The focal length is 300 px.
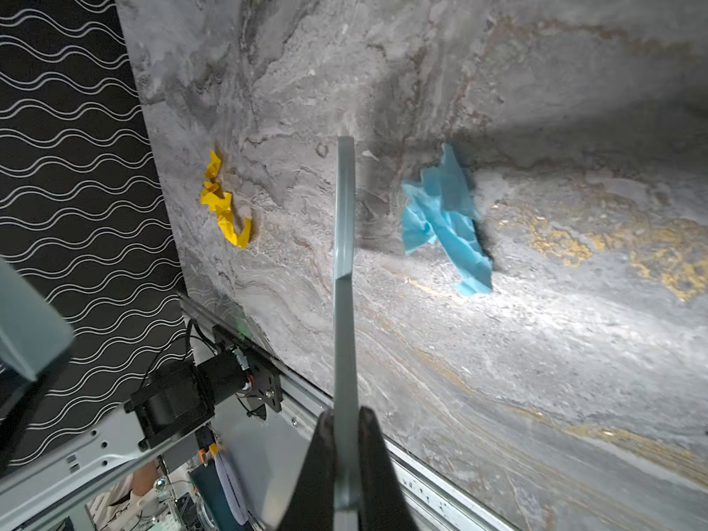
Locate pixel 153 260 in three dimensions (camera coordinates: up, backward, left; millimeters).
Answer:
(10, -628, 432)

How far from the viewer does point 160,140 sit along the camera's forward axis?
49.2 cm

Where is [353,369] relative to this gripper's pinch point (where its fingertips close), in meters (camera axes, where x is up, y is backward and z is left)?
(0.017, -0.002, -0.004)

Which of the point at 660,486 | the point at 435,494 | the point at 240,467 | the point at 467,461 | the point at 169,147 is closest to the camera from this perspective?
the point at 660,486

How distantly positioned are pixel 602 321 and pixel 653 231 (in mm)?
44

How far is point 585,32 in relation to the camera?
0.405 feet

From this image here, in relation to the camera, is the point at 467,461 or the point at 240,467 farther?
the point at 240,467

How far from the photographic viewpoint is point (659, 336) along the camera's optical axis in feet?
0.45

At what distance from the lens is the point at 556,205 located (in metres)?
0.15

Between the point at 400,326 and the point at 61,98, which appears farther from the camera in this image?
the point at 61,98

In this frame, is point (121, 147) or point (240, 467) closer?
point (121, 147)

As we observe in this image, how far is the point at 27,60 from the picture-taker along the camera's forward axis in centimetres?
44.9

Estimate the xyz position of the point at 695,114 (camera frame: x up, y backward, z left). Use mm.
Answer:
(52, -111, -124)

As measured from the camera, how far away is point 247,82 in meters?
0.28

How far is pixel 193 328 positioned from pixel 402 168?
62.5 centimetres

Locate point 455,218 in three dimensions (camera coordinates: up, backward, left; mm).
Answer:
(26, -174, -58)

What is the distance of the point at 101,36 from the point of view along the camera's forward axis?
50.8 cm

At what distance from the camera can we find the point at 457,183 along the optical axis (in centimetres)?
17.2

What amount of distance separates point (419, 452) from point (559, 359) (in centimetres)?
15.5

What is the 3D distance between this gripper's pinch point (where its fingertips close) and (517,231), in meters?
0.13

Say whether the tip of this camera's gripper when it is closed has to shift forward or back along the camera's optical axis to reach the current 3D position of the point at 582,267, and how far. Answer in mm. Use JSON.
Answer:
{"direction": "forward", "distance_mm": 52}

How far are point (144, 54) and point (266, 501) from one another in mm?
794

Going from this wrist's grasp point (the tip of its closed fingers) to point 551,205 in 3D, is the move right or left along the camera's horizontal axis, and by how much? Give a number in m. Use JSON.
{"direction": "right", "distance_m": 0.101}

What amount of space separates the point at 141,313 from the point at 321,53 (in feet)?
2.11

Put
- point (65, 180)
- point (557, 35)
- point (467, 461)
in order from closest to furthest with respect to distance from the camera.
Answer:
point (557, 35)
point (467, 461)
point (65, 180)

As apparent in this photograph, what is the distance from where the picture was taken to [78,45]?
1.600 ft

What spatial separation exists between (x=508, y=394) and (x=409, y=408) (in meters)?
0.09
